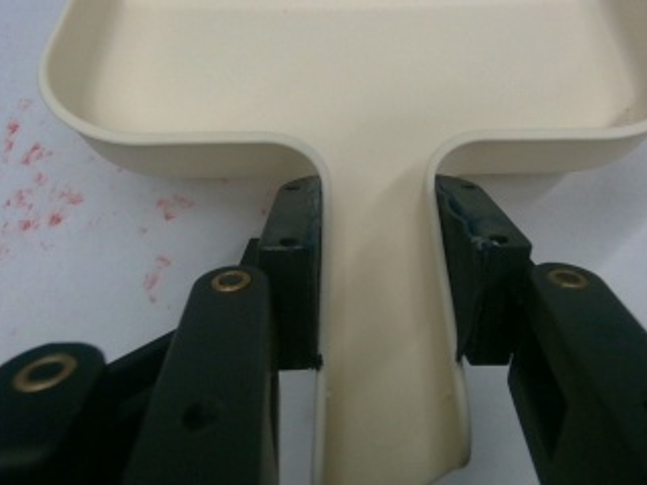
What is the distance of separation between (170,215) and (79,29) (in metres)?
0.059

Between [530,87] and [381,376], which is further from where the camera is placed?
[530,87]

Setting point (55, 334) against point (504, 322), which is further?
point (55, 334)

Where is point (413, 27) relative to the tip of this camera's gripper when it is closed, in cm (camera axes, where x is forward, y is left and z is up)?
(1.4, -1.3, 5.6)

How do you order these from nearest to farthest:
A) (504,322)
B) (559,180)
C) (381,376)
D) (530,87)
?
(504,322) < (381,376) < (530,87) < (559,180)

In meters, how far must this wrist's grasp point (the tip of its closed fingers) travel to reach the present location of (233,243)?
0.057

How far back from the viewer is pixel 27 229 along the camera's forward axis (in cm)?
15.6

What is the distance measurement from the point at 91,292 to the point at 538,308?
0.138 meters

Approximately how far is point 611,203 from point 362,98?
89mm

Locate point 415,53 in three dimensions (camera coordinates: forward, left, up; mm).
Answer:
(117, -25, 51)

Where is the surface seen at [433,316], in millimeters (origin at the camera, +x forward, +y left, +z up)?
(93, -24, -16)

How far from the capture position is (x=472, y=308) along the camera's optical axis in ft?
0.230

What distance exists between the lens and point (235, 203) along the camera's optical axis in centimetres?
15.0

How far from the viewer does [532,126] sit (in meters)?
0.108

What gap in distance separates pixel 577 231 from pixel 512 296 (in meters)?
0.084

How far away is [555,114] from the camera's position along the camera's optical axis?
4.30 inches

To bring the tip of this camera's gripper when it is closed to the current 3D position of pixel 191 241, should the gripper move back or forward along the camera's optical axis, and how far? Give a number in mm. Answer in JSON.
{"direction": "forward", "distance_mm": 41}

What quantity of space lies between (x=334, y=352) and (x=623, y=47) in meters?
0.110

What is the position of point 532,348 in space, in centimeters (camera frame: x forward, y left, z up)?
(6.3, -3.1, -1.6)

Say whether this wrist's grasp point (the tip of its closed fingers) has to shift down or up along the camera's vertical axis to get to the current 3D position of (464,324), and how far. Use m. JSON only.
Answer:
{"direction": "down", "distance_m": 0.019}

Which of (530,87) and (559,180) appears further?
(559,180)

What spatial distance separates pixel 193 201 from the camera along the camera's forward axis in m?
0.152

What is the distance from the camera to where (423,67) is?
11.5cm

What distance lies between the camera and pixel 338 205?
10.3 centimetres

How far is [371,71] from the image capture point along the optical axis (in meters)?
0.116

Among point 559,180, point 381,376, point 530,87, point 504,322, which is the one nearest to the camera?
point 504,322

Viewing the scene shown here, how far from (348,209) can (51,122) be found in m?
0.127
